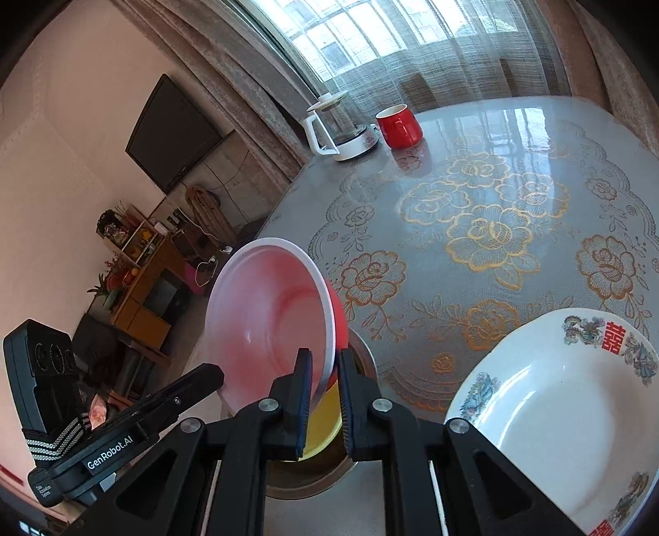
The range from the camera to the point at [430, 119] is 0.52 m.
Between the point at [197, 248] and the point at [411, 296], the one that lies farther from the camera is the point at [197, 248].
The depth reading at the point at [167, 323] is 2.35 m.
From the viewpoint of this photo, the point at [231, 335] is 0.18 m away.
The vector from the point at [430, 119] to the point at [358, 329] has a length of 0.60 m.
